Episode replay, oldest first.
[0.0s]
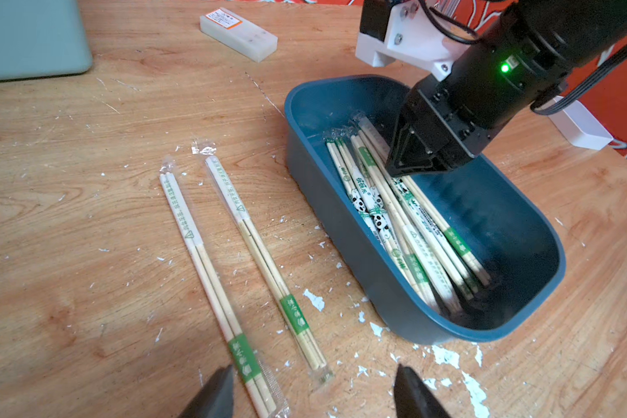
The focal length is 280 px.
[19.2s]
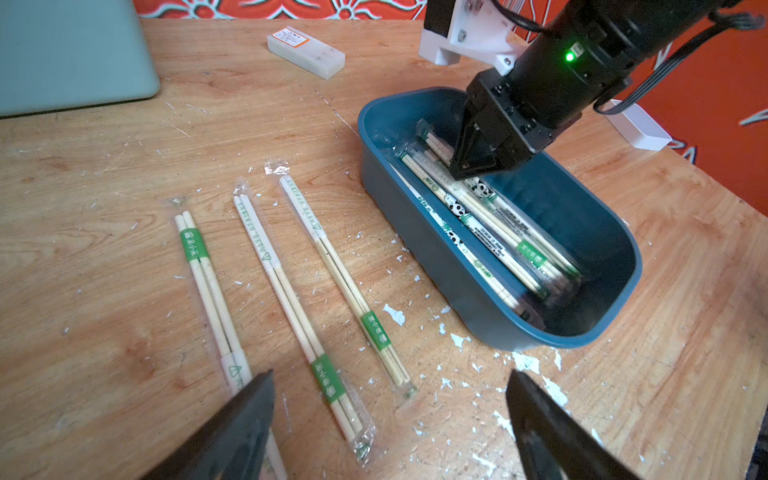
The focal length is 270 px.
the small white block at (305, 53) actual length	102 mm
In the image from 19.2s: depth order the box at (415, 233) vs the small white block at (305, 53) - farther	the small white block
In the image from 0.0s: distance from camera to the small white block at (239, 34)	379 mm
